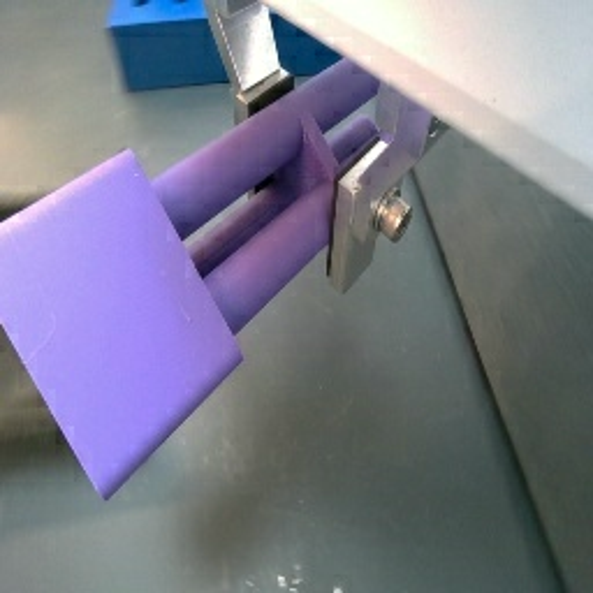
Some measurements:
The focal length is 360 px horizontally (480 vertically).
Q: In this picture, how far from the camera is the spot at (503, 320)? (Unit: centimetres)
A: 21.7 centimeters
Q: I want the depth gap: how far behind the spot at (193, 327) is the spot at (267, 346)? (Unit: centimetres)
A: 14.9 centimeters
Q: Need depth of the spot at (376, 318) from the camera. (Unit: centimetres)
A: 24.6 centimeters
